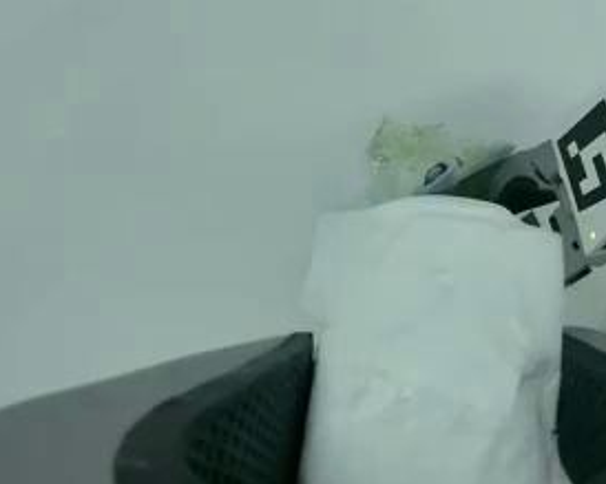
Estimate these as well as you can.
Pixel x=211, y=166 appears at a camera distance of 33.5 cm.
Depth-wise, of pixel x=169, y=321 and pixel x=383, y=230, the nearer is pixel x=383, y=230.
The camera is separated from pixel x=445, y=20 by 39.0 cm.
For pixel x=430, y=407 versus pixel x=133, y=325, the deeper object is pixel x=133, y=325.
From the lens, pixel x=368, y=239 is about 9.5 cm away.
